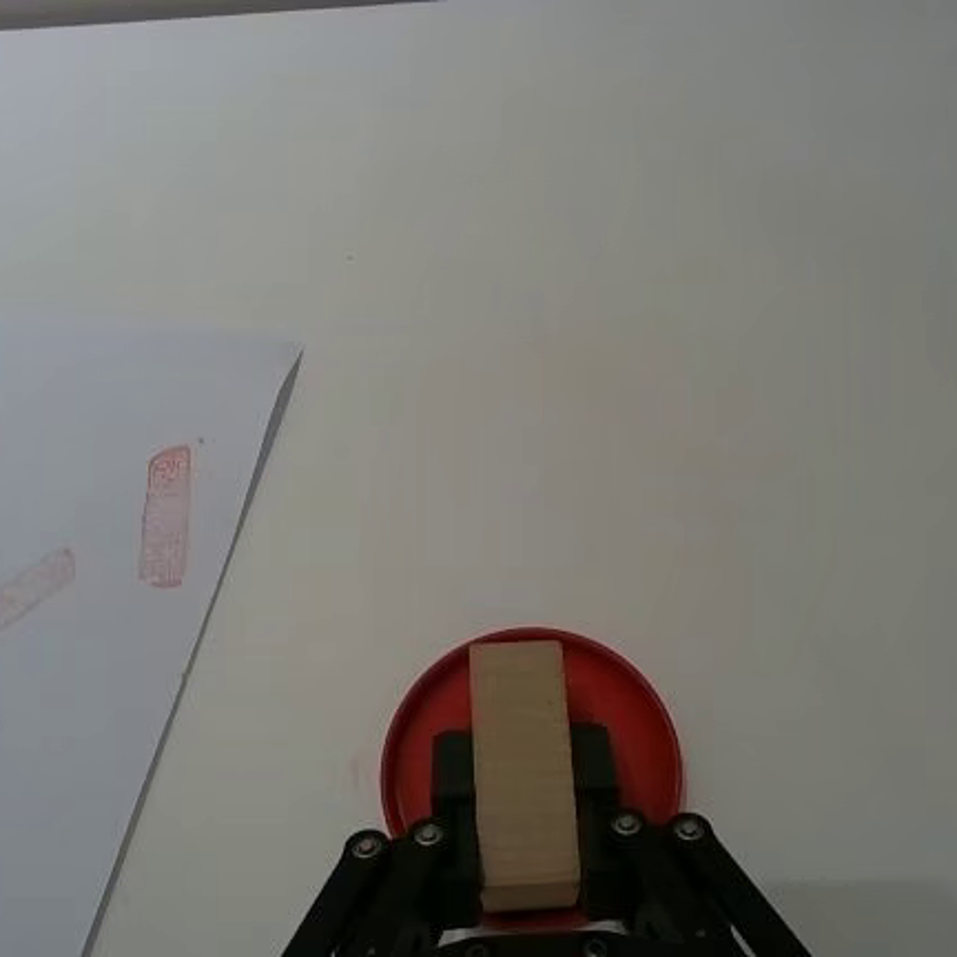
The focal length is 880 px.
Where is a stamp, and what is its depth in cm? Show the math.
Pixel: (523, 772)
Edges: (514, 644), (532, 909)
Span in the image = sqrt((532 - 514)^2 + (909 - 644)^2) = 266 px
Physical span ≈ 4.7 cm
Distance = focal length * physical span / span in the image = 880 * 4.7 / 266 = 15.5 cm
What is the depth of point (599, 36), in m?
0.303
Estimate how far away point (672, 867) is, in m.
0.141
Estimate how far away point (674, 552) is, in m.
0.213
